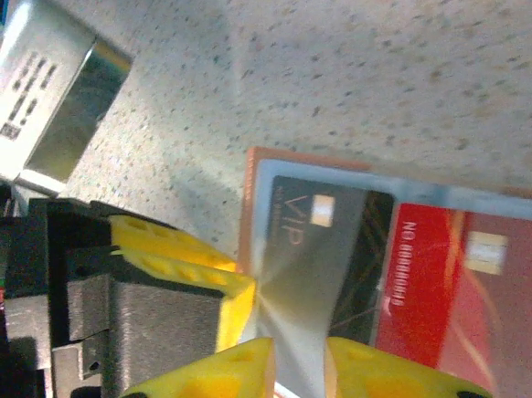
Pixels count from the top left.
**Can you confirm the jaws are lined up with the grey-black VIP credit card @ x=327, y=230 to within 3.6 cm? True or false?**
true

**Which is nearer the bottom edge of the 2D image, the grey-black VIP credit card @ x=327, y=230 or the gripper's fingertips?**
The gripper's fingertips are nearer the bottom of the 2D image than the grey-black VIP credit card @ x=327, y=230.

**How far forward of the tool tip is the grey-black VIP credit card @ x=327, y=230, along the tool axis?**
Projected onto the approach axis, the distance from the fingertips to the grey-black VIP credit card @ x=327, y=230 comes to 4.7 cm.

